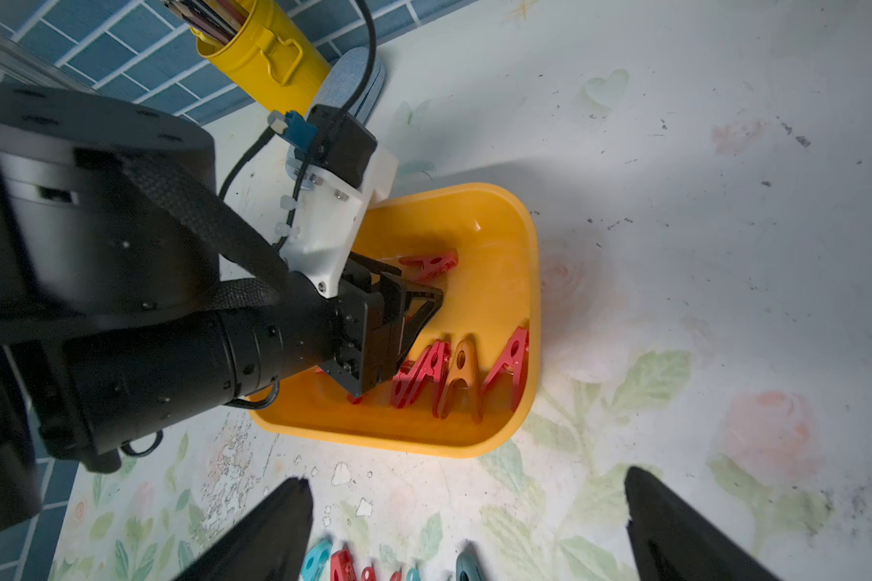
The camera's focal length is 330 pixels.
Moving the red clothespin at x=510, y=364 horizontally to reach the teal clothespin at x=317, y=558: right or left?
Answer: left
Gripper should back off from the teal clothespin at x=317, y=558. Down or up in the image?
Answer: up
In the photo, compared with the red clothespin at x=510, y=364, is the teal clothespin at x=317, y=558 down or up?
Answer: down
